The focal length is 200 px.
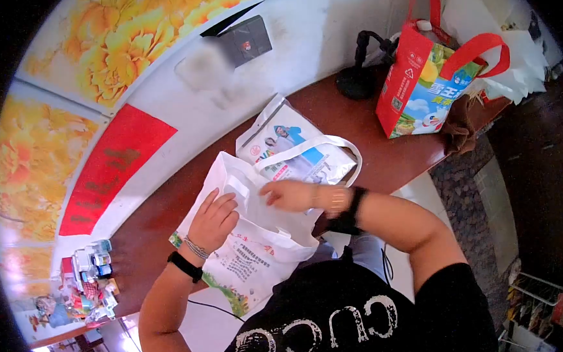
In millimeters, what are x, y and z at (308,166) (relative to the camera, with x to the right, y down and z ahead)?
(62, -22, 454)

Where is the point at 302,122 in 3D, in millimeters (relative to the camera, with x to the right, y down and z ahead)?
(52, -132, 478)

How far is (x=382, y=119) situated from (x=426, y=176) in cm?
124.5

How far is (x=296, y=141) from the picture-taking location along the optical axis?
47.3cm

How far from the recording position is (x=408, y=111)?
333 mm

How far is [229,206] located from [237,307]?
1.118ft

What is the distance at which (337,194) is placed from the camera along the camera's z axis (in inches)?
12.12

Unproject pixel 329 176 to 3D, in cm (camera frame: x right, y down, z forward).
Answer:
(11.0, 0.0, 44.7)

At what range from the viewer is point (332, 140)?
1.501 ft

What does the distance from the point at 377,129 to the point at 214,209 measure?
433 mm

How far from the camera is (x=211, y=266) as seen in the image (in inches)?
19.70

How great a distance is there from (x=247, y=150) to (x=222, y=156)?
0.339ft

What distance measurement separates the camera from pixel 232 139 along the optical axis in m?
0.61

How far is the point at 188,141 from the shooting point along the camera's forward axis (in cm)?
49.4

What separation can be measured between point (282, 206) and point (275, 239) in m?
0.06

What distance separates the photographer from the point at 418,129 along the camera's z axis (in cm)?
36.9

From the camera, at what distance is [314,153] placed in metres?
0.46
